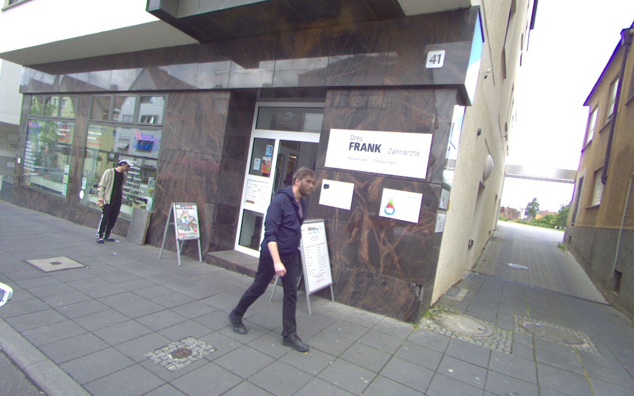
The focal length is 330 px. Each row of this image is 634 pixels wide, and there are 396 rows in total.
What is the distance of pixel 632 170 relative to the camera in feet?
25.7

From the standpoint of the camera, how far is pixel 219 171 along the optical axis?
5.82m

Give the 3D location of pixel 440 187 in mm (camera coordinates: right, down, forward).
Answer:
(1454, -219, 3872)

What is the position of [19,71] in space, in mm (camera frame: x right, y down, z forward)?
(-11574, -5056, 12627)

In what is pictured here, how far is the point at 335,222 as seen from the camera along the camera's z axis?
457 centimetres

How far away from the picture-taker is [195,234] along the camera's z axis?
583cm

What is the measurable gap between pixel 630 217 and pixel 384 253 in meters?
7.08

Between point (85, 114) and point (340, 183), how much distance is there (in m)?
7.77

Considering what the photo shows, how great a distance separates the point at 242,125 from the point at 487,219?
8780 millimetres

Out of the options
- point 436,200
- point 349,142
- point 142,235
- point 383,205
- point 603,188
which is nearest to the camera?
point 436,200

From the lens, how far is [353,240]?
4425mm

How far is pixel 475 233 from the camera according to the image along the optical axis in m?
8.89

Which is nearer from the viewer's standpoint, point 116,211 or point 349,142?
point 349,142

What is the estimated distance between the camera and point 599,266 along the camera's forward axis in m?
9.13

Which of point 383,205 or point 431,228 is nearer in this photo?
point 431,228

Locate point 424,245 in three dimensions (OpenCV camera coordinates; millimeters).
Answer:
(1280, 452, 3946)

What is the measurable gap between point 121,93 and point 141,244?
355cm

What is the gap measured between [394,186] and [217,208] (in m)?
3.34

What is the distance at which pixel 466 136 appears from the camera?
15.7 feet

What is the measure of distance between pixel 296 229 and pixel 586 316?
5775 mm

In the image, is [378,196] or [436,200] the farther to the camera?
[378,196]

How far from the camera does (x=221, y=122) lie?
19.2 ft

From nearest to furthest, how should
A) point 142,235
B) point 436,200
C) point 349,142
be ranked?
point 436,200, point 349,142, point 142,235
